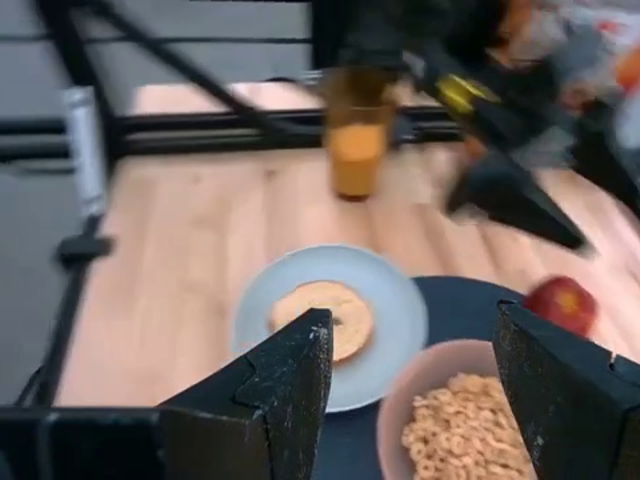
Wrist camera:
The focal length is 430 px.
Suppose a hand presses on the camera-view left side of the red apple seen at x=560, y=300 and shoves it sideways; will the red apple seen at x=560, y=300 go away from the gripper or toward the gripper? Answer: away from the gripper
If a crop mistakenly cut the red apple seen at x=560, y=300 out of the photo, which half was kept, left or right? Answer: left
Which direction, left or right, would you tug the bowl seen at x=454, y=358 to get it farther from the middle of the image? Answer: right
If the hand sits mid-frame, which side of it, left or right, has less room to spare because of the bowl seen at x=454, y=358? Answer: right
